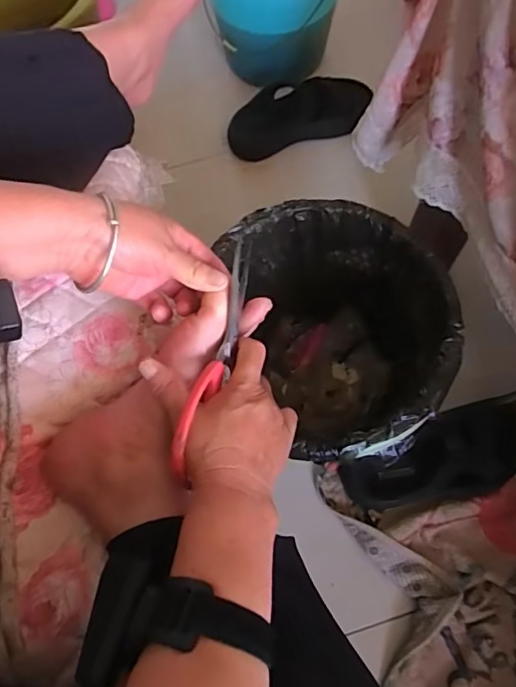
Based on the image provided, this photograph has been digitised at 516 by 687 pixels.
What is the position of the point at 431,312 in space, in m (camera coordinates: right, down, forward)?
(0.185, -0.033, 0.551)

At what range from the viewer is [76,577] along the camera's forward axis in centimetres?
37.4

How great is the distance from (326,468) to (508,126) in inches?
18.44

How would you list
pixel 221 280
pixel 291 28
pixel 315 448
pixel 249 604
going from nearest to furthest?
1. pixel 249 604
2. pixel 221 280
3. pixel 315 448
4. pixel 291 28

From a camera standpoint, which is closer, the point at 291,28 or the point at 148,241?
the point at 148,241

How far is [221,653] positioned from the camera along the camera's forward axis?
25.2 cm

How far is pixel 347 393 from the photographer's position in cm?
65.2

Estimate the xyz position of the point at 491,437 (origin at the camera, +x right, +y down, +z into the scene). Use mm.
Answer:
(308, 125, 673)

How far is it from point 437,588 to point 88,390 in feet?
1.744

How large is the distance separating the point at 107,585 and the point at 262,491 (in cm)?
11.1

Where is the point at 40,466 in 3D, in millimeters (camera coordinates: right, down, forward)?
(-177, 100, 415)

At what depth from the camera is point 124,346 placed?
0.446 meters

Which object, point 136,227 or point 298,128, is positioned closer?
point 136,227

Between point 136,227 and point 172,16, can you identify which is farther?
point 172,16

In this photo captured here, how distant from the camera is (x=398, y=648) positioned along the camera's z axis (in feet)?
2.117

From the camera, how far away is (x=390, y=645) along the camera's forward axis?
2.134ft

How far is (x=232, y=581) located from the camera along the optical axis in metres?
0.279

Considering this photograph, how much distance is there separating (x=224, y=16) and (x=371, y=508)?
827 millimetres

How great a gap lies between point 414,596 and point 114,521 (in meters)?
0.478

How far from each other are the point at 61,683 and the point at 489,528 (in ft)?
1.951

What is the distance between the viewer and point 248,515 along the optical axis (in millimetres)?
317

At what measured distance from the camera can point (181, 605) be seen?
0.265 metres

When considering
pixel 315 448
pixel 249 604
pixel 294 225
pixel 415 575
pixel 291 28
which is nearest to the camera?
pixel 249 604
